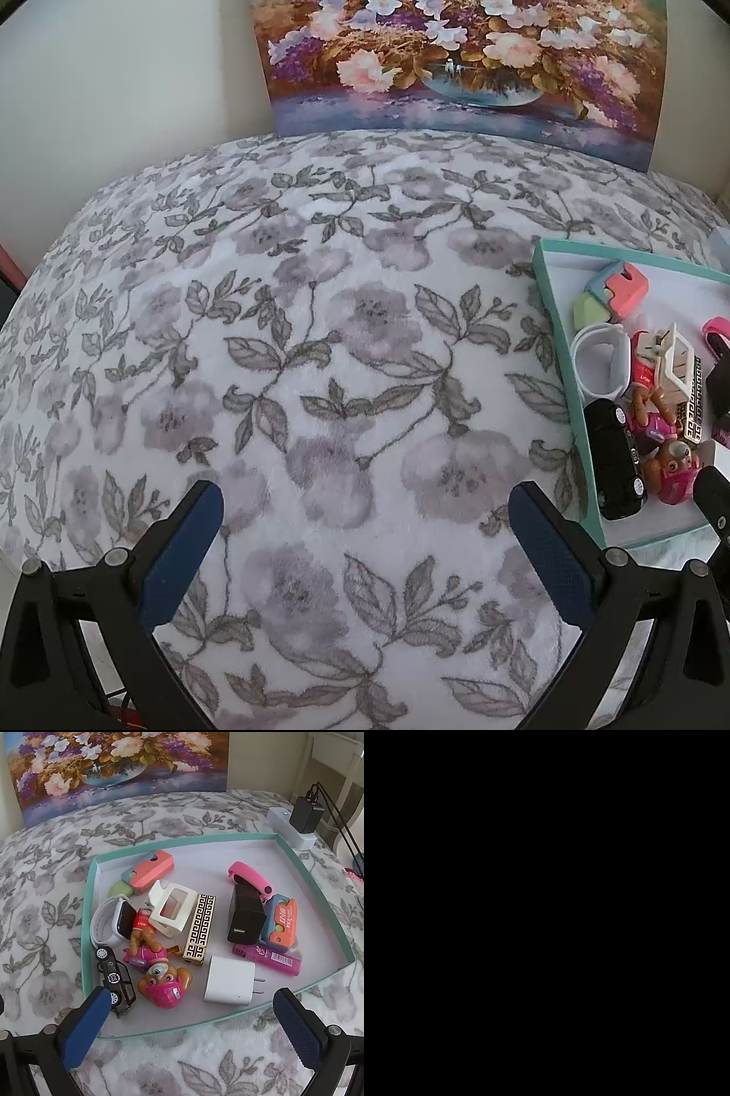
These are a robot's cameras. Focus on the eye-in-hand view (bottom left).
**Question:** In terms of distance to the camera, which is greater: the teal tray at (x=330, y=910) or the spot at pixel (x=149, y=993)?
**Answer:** the teal tray at (x=330, y=910)

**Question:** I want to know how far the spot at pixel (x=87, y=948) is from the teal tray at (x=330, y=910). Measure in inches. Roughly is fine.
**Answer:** 11 inches

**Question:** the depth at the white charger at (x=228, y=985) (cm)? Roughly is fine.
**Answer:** 15 centimetres

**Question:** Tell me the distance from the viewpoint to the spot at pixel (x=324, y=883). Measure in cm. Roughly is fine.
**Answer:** 26 centimetres

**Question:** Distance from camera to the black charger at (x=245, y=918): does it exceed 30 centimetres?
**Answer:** no

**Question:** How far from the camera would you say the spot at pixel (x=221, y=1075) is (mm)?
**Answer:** 130 millimetres

